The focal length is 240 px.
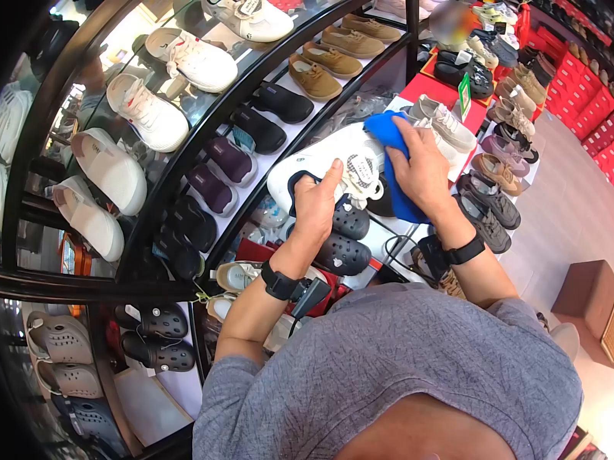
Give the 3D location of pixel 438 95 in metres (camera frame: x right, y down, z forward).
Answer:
(0.623, -0.672, 0.889)

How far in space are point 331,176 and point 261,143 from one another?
0.359m

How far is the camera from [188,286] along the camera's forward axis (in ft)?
2.113

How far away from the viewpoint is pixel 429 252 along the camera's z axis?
1.092 feet

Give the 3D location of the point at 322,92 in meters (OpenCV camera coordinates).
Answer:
(0.035, -0.394, 0.591)

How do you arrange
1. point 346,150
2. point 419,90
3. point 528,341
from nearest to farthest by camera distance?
1. point 528,341
2. point 346,150
3. point 419,90

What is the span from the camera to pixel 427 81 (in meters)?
0.900

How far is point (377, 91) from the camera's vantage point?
936 millimetres

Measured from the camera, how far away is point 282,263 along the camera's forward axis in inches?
12.50

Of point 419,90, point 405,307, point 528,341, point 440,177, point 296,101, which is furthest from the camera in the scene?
point 419,90

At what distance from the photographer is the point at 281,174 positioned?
34.9cm

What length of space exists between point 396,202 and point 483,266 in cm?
17.5

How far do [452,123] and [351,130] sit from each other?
0.434 m

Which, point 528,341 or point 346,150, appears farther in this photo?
point 346,150

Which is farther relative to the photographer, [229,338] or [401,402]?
[229,338]

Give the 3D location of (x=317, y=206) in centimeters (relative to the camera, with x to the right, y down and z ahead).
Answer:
(1.3, -3.1, 30.5)

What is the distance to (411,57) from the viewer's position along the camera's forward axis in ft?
2.355

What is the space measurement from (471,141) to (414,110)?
199 millimetres

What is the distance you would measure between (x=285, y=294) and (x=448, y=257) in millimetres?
245

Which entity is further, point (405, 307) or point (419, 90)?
point (419, 90)

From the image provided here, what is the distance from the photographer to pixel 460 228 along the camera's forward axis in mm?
277

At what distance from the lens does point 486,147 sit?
0.645m

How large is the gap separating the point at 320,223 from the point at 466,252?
21.2cm
